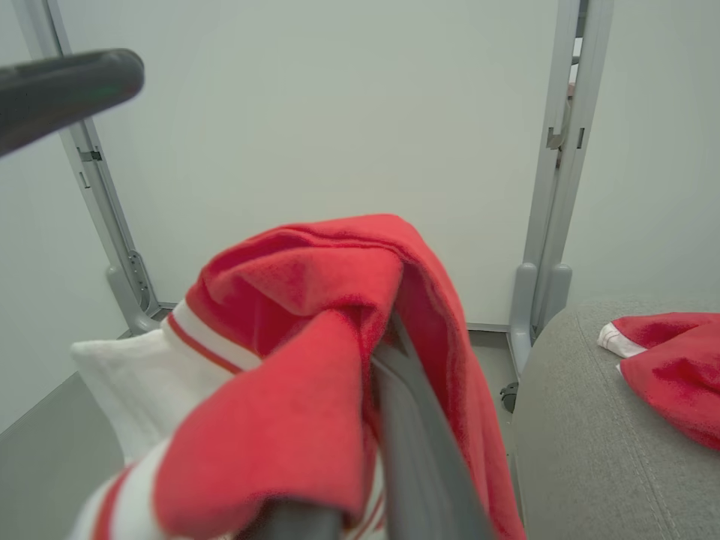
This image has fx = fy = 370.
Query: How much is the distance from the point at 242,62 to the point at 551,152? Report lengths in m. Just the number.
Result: 0.604
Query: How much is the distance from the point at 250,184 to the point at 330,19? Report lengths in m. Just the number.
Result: 0.358
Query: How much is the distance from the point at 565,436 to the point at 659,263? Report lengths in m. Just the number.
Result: 0.556
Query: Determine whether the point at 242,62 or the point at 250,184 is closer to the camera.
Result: point at 242,62
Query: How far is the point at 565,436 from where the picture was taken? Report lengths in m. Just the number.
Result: 0.351
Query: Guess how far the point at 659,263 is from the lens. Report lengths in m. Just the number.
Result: 0.714
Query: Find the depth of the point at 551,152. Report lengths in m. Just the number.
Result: 0.674
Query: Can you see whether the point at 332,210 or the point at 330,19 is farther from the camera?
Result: point at 332,210
